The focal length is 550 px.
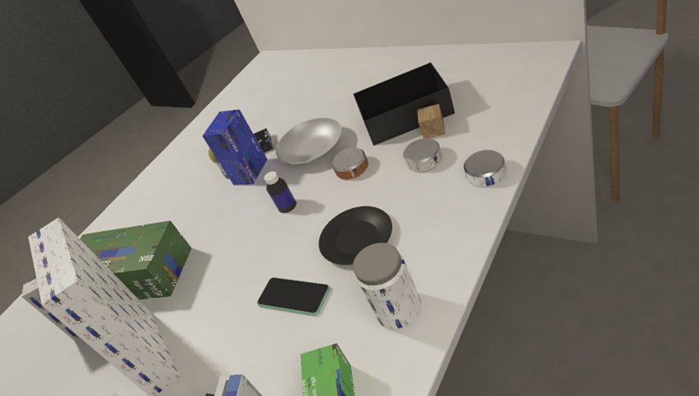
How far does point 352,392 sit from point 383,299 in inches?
6.23

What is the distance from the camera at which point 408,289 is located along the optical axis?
919 mm

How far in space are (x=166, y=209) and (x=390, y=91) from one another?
68.0 centimetres

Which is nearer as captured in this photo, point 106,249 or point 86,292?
point 86,292

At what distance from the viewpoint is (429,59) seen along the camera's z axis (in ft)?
5.197

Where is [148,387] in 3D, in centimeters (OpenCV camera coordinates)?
(-37.3, 35.2, 101.8)

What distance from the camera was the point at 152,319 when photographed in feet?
3.825

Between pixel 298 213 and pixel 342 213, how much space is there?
0.414 feet

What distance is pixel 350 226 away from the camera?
1.186 metres

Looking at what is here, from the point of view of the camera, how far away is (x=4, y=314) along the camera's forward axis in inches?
54.20

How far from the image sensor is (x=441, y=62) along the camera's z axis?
5.092 ft

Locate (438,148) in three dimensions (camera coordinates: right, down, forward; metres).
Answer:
(0.199, -0.112, 1.231)

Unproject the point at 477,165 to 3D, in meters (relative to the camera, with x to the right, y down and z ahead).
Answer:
(0.268, -0.068, 1.146)

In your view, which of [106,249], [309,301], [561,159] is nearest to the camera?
[309,301]

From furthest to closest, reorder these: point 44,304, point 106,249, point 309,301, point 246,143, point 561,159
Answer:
point 561,159 > point 246,143 > point 106,249 > point 309,301 > point 44,304

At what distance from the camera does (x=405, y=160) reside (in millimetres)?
1244

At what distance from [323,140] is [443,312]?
2.144ft

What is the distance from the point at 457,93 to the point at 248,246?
65.7 centimetres

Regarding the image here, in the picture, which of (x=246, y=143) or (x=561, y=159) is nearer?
(x=246, y=143)

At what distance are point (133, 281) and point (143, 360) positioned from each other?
0.260m

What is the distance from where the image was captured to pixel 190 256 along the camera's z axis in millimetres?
1300

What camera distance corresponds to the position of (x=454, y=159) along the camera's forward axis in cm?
123.7

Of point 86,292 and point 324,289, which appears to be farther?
point 324,289
